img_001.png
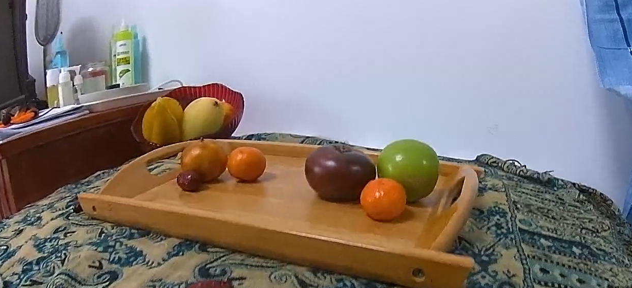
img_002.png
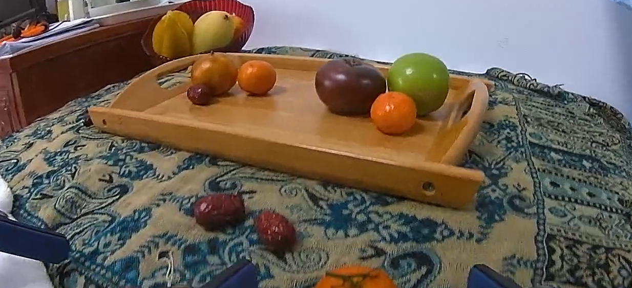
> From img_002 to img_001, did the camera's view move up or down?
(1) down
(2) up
(2)
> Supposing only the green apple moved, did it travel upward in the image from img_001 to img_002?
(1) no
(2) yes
(2)
